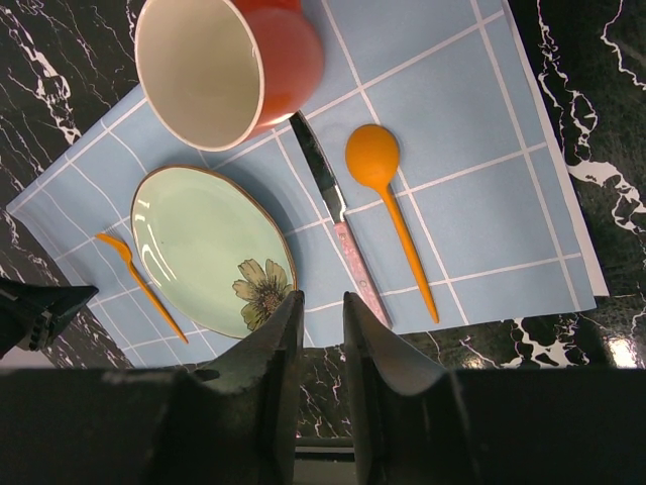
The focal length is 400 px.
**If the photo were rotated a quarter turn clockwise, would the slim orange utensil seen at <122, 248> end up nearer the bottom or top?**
top

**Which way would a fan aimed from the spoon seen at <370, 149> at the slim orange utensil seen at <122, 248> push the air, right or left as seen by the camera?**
left

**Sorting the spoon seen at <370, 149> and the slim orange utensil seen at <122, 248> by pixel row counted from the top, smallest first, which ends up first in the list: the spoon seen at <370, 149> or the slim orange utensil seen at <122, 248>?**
the spoon

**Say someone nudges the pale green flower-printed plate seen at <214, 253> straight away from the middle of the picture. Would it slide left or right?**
left

